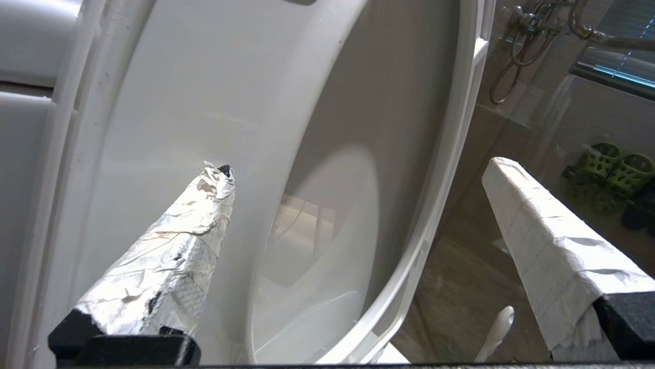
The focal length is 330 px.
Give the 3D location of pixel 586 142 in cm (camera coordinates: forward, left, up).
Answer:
(130.1, -101.1, 19.1)

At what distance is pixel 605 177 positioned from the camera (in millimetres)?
1280

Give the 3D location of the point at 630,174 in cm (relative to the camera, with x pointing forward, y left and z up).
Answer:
(123.0, -111.9, 6.0)

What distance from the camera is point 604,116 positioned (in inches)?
49.46

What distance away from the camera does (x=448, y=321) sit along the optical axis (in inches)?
44.10

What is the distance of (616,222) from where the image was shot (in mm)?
1277

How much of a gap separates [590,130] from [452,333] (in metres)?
0.956

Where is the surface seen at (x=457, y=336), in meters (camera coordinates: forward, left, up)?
(1.064, -0.412, -0.467)

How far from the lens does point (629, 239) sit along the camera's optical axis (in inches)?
49.69

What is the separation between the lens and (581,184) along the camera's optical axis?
4.362ft

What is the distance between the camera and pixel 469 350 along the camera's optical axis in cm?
103.3

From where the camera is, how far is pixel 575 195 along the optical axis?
4.416 feet

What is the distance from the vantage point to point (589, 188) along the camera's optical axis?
1315 mm
